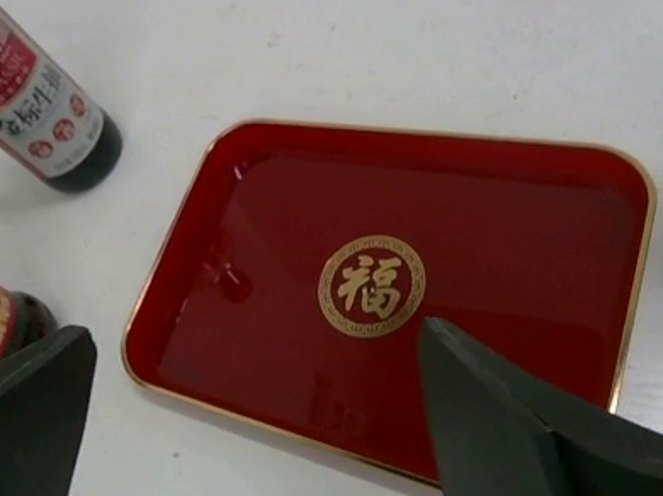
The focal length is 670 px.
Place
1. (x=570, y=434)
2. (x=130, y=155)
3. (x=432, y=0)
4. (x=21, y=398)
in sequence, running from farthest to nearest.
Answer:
(x=130, y=155), (x=432, y=0), (x=21, y=398), (x=570, y=434)

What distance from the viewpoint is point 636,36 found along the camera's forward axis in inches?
14.05

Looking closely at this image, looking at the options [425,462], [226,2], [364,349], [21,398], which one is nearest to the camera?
[21,398]

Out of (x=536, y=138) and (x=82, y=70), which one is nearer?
(x=536, y=138)

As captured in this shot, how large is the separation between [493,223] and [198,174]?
168mm

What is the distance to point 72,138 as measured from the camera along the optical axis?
1.338ft

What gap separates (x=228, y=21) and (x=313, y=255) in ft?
0.70

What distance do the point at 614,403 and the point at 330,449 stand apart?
117 mm

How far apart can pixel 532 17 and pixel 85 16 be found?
360 mm

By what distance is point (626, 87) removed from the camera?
1.135ft

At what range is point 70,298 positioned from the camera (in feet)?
1.33

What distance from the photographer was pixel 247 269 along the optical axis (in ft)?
1.21

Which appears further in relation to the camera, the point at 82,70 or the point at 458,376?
the point at 82,70

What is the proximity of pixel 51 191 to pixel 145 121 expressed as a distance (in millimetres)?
83

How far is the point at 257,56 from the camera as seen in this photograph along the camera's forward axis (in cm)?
44.7

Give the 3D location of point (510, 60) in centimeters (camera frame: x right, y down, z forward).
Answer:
(9.8, -10.3, 37.6)

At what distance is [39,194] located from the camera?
1.509ft

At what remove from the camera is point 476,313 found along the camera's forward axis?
31.5 centimetres

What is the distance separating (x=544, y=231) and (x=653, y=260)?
47 mm

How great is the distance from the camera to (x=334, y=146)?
38.2 cm

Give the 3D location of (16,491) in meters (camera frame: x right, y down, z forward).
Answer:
(-0.051, 0.039, 0.103)

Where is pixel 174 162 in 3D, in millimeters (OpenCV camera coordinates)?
(-102, -56, 428)

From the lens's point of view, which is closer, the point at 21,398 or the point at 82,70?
the point at 21,398
